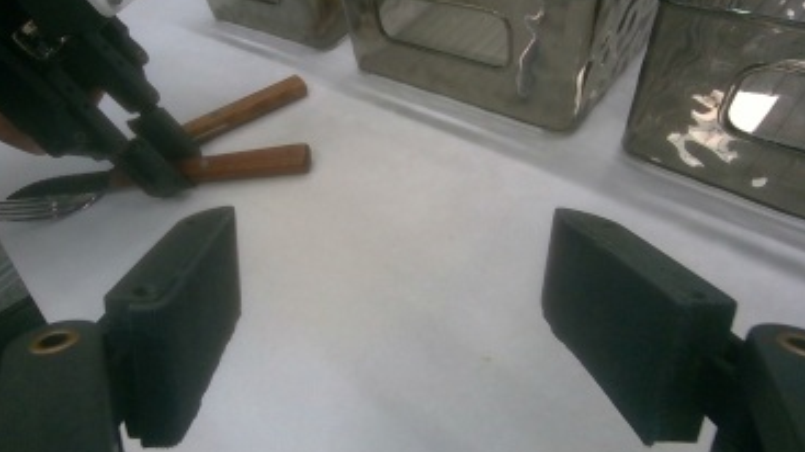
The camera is 7.1 inches above the work surface.
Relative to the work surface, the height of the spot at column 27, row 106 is 3.4 inches.
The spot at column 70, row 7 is 4.6 inches above the work surface.
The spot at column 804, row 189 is 0.7 inches above the work surface.
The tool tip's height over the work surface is 3.6 inches.
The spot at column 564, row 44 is 2.1 inches above the work surface.
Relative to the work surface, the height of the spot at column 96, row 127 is 2.5 inches.
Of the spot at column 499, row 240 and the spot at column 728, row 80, the spot at column 728, row 80 is higher.
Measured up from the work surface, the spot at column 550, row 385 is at 0.0 inches.
